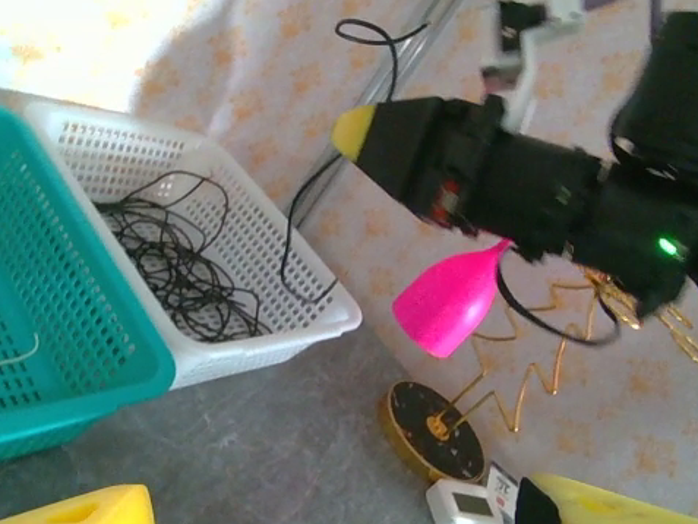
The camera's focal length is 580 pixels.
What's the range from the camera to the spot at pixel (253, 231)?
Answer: Somewhere near 71.7 centimetres.
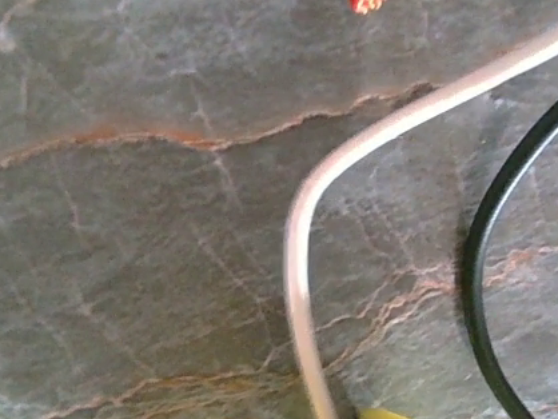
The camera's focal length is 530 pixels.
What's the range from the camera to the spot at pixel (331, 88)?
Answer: Somewhere near 7.5 centimetres.
